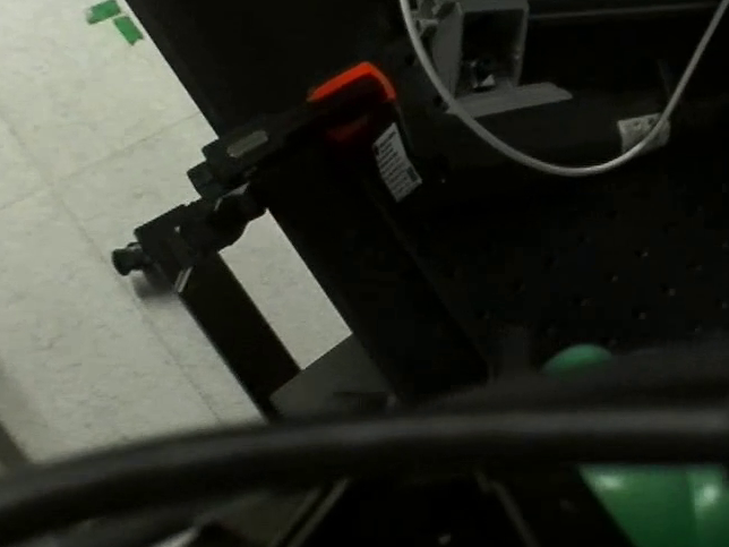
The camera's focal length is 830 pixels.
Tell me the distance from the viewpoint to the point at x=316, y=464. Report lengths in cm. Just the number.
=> 11.9
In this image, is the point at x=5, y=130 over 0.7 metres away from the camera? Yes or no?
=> yes
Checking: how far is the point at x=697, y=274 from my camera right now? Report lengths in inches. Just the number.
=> 18.0
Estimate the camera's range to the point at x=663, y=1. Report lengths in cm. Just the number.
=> 44.8
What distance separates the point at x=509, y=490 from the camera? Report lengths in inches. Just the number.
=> 3.8
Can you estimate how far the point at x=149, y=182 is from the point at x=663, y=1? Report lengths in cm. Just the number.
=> 87.6
